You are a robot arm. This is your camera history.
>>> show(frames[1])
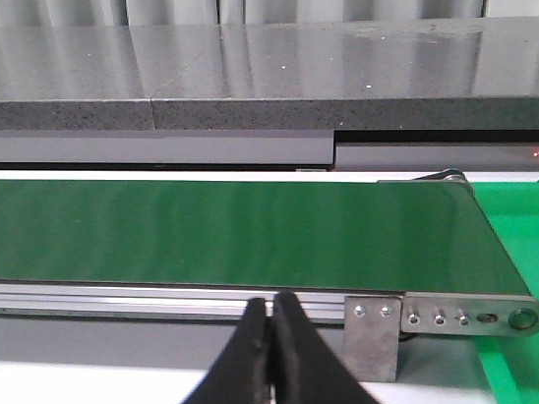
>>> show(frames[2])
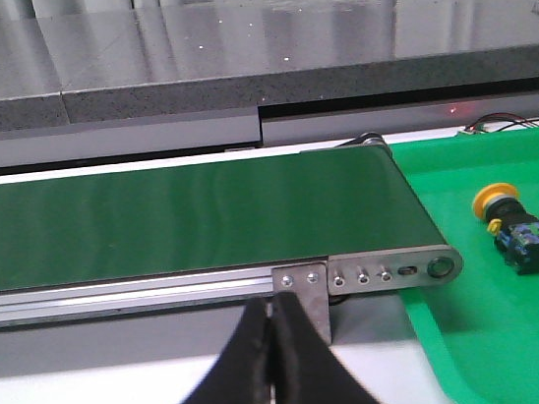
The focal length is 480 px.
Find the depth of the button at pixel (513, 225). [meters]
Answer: Roughly 0.36 m
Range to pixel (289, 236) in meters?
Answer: Roughly 0.32 m
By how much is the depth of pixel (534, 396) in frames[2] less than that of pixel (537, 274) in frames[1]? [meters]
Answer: 0.13 m
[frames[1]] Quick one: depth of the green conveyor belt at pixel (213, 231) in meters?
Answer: Roughly 0.36 m
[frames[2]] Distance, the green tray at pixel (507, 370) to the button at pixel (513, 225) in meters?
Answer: Roughly 0.12 m
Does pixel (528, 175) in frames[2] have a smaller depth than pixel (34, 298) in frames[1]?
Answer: No
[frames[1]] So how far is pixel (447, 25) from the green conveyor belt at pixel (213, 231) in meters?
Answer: Roughly 0.83 m
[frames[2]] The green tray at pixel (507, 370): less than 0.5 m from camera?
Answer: Yes
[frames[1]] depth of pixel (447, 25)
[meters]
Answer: Roughly 0.98 m
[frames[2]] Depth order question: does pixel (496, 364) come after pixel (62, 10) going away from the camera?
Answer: No
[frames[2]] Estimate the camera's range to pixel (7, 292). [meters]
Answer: Roughly 0.29 m
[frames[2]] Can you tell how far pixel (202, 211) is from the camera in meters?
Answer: Roughly 0.35 m
